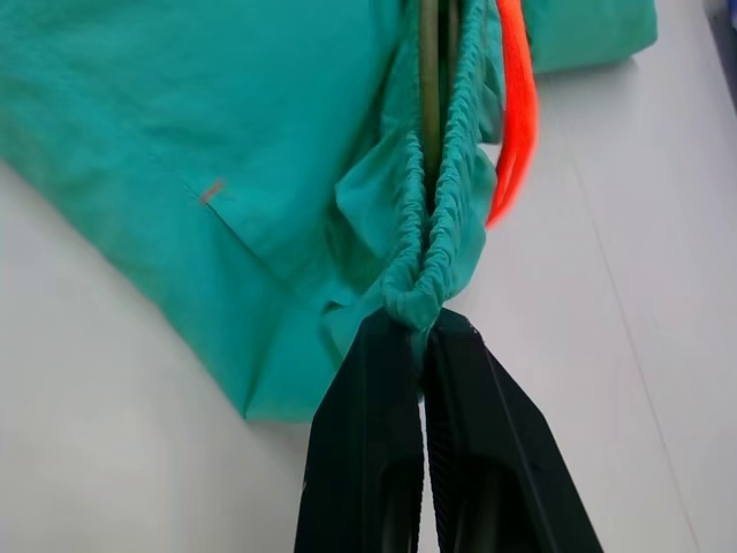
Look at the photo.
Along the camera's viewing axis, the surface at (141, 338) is 16.8cm out.
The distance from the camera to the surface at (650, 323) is 29.8cm.
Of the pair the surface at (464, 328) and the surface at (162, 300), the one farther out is the surface at (162, 300).
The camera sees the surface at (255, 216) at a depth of 16.7cm.
